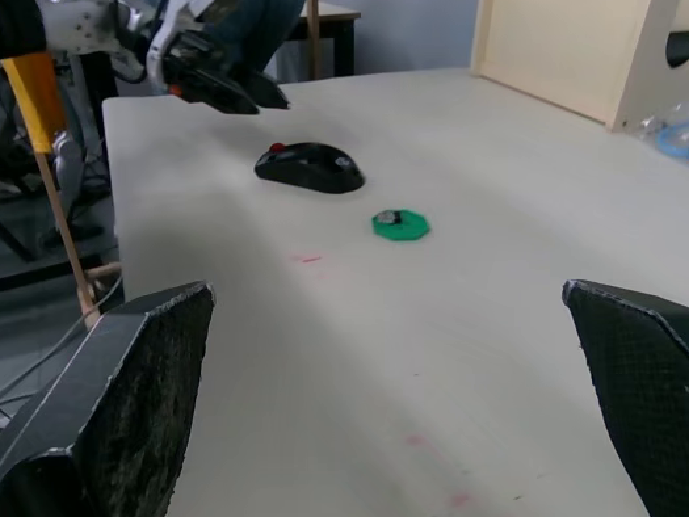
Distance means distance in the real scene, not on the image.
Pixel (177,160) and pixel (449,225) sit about 0.295 m from each other.
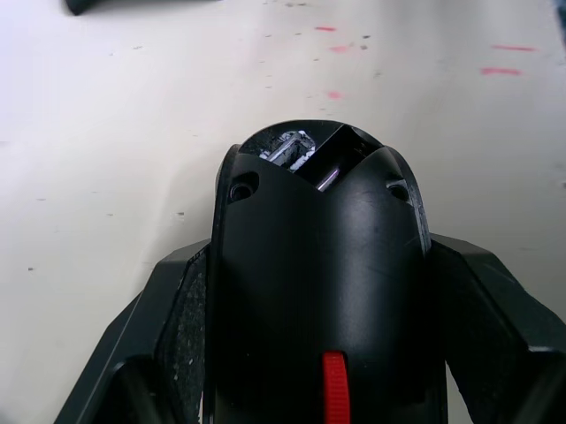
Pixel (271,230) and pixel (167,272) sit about 0.026 m from each other.
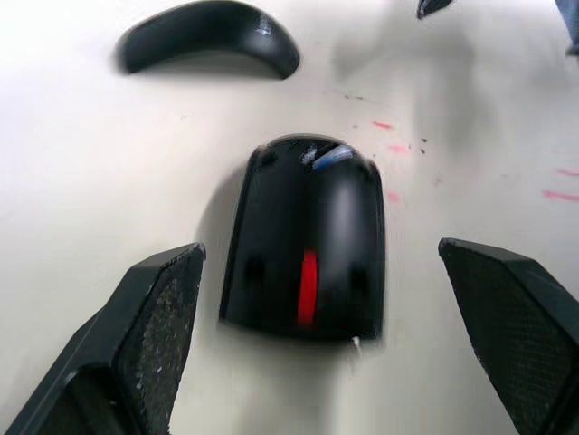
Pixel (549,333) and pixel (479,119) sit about 0.186 m from each other.
